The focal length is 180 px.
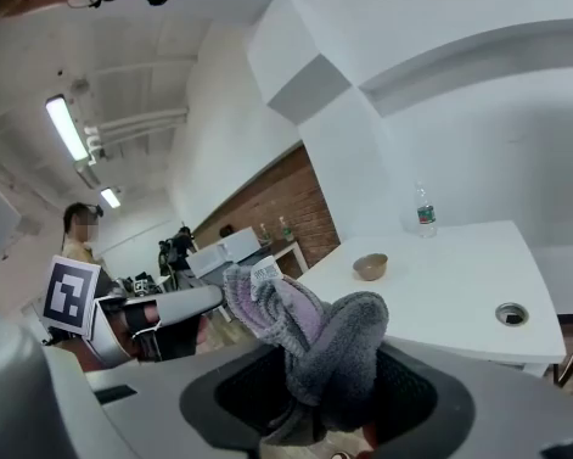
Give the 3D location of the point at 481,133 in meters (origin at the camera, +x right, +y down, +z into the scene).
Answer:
(0.773, -0.436, 0.459)

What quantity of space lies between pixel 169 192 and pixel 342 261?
5318mm

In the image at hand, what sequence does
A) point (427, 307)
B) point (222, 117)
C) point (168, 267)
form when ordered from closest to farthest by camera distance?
point (427, 307)
point (222, 117)
point (168, 267)

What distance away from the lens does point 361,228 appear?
0.912 meters

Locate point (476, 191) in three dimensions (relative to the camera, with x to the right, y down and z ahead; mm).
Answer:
(822, -194, 546)

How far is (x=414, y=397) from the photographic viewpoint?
0.045m

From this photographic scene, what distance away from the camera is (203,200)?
2762 millimetres

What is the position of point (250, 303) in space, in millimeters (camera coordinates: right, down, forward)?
(-20, 39, 94)

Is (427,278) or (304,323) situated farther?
(427,278)

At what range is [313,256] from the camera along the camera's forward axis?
5.153ft

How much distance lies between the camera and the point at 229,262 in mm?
1790

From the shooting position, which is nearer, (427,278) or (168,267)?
(427,278)

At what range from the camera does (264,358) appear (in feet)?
0.246

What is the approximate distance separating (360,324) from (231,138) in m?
1.873

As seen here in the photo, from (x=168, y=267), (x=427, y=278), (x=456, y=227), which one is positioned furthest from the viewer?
(x=168, y=267)

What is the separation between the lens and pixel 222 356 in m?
0.073

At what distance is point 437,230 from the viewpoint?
58.7cm

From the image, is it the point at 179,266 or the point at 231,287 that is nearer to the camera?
the point at 231,287

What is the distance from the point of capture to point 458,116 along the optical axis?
51.0 centimetres

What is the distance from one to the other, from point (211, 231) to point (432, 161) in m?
3.544

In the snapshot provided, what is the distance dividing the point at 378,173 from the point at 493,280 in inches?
24.51

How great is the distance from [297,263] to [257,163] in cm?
94.2

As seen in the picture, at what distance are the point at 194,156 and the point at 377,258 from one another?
274.6 cm
